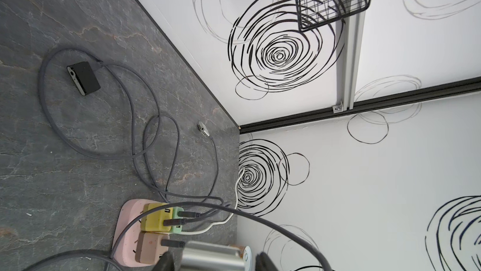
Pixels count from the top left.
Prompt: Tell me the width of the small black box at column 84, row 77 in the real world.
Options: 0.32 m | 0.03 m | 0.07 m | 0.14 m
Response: 0.03 m

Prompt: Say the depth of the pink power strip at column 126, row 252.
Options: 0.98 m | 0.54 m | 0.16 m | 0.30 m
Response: 0.30 m

